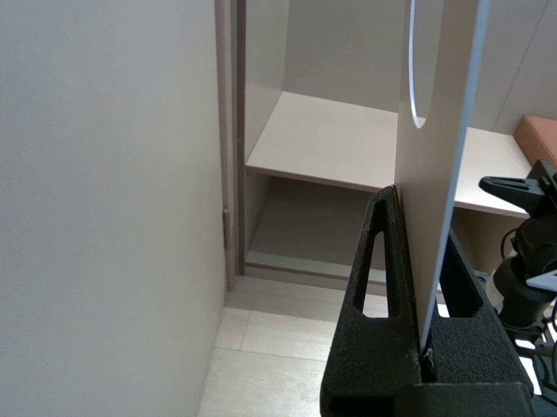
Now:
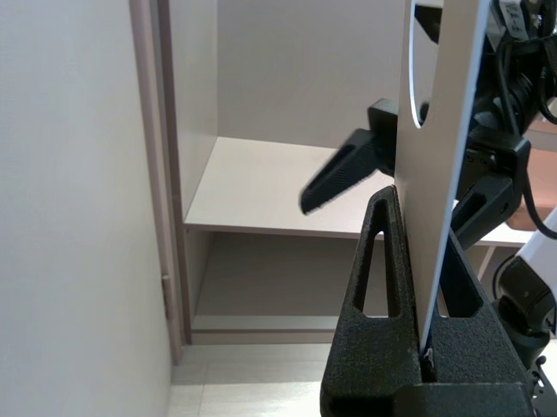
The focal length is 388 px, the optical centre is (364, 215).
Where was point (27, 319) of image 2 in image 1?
[123, 210]
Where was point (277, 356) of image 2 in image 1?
[316, 297]
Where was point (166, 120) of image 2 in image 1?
[237, 69]
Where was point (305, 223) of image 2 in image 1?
[355, 177]
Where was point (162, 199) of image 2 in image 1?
[229, 140]
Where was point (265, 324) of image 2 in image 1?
[309, 268]
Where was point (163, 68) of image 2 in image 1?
[237, 21]
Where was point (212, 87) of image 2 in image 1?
[281, 43]
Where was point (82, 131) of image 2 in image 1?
[169, 71]
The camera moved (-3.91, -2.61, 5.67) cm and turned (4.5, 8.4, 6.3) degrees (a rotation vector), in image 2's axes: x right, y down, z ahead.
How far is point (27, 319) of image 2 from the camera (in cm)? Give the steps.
Same point in image 1: (123, 210)
Lens distortion: small
Without the rotation = (123, 210) rotated by (-4.5, -8.4, -6.3) degrees = (37, 275)
Shift in y = 275 - 319 = -44 px
Pixels from centre = 275 - 215 = 60 px
Depth = (focal length × move down - pixels from centre × move ahead) / shift = (388 × (-2.61) - 60 × 5.67) / (-44) = (-1012.68 - 340.2) / (-44) = -1352.88 / (-44) = 30.7 cm
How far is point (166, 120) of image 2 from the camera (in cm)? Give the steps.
Same point in image 1: (237, 69)
Lens distortion: small
Without the rotation = (237, 69) rotated by (-4.5, -8.4, -6.3) degrees = (160, 113)
Shift in y = 113 - 120 = -7 px, too small to triangulate
Depth ≈ 65.8 cm
